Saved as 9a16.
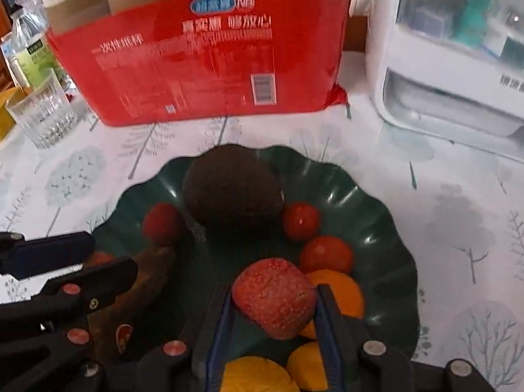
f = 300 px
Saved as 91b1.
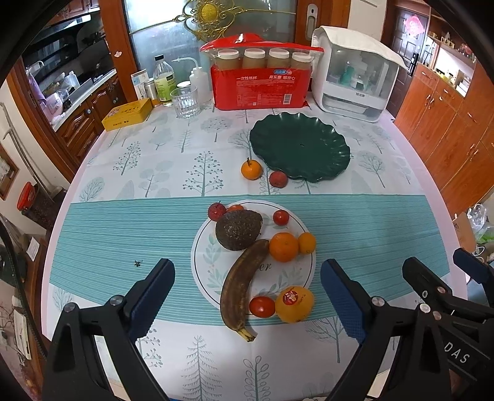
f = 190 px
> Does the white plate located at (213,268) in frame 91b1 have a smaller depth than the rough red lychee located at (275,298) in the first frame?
no
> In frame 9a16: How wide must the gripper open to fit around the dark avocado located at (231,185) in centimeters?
6.8 centimeters
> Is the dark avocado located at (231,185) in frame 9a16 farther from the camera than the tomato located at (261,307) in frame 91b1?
no
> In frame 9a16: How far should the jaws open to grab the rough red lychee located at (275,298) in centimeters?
3.1 centimeters
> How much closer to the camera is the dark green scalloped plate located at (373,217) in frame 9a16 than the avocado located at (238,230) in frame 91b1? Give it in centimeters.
6.2 centimeters
